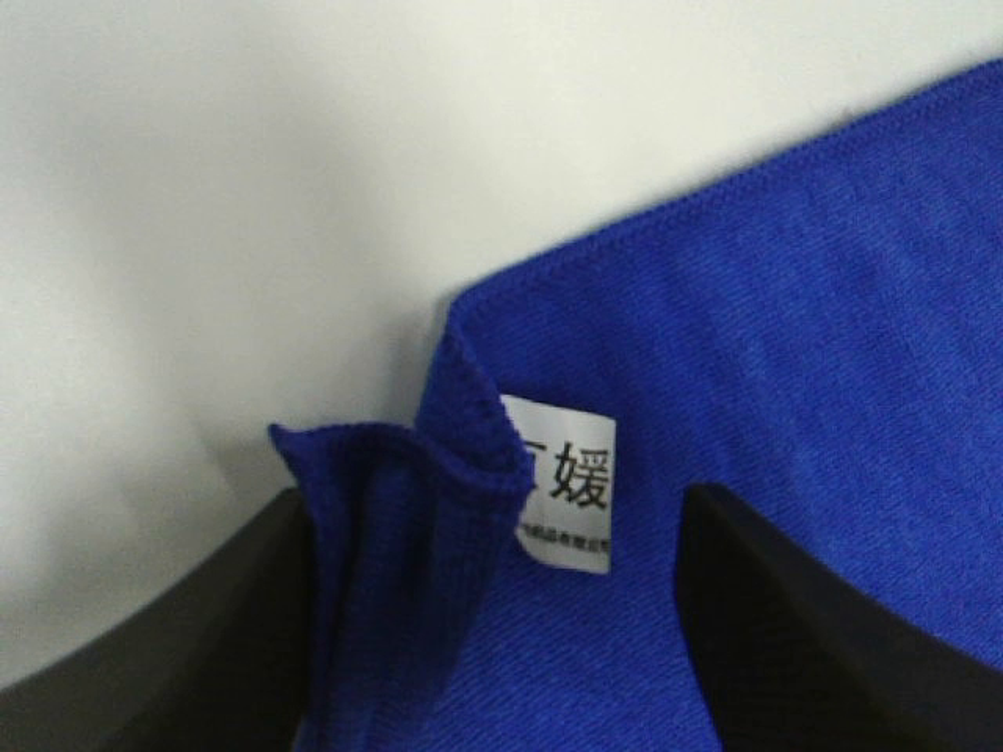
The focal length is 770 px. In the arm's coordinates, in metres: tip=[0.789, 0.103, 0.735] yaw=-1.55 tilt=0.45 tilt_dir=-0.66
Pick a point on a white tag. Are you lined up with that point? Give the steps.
White tag: pixel (568, 486)
Spot straight below the gripper: (493, 541)
Offset right in the picture ≈ 0.013 m
Offset up in the picture ≈ 0.008 m
Picture right, in the arm's axes = (cos(yaw), sin(yaw)) = (cos(-1.55), sin(-1.55)) = (0.021, -1.000)
Picture up, in the arm's axes = (-sin(yaw), cos(yaw)) = (1.000, 0.021)
Move = offset right · picture right + offset up · picture up = 0.013 · (0.021, -1.000) + 0.008 · (1.000, 0.021) = (0.008, -0.013) m
Target = tip + move = (0.789, 0.103) + (0.008, -0.013) = (0.797, 0.090) m
Length of the move = √(0.008² + (-0.013)²) = 0.015 m
Lined up (within 0.02 m)? 0.015 < 0.02, so yes
